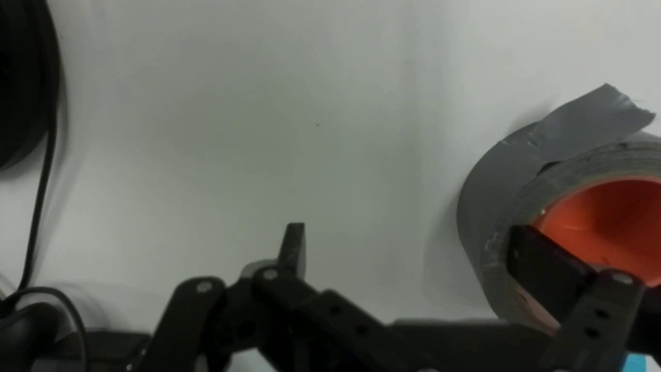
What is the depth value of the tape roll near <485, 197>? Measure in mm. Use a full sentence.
From the viewpoint of this photo, the tape roll near <485, 197> is 174 millimetres away.

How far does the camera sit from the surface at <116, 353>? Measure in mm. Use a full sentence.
The surface at <116, 353> is at a depth of 234 millimetres.

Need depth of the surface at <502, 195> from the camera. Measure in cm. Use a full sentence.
The distance between the lens and the surface at <502, 195> is 16.1 centimetres.

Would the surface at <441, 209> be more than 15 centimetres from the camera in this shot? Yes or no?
yes

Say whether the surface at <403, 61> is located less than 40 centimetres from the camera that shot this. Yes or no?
yes

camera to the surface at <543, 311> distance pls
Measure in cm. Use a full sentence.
The surface at <543, 311> appears at a camera distance of 16.3 centimetres.

